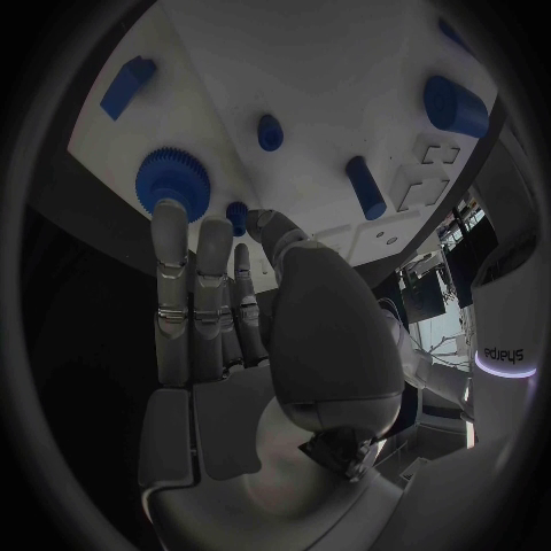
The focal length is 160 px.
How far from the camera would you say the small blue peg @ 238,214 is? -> Maybe 5.2 in.
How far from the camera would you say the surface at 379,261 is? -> Maybe 13.1 in.
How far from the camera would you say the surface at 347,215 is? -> Maybe 6.7 in.
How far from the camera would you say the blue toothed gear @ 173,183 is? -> Maybe 3.4 in.
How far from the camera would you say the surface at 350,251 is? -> Maybe 9.9 in.
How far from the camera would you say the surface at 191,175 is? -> Maybe 3.5 in.
